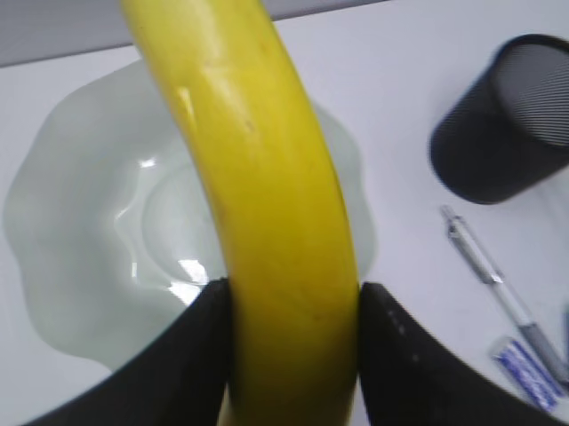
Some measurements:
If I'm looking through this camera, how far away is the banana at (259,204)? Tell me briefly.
Relative to the camera, the banana at (259,204) sits at a depth of 91 millimetres.
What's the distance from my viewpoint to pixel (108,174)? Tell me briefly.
Pixel (108,174) appears at a camera distance of 303 millimetres.
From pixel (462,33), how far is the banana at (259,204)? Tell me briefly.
A straight line from pixel (462,33) to the banana at (259,204) would be 370 millimetres long.
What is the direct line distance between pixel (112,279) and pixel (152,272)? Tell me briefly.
Taking depth into account, pixel (112,279) and pixel (152,272) are 26 millimetres apart.
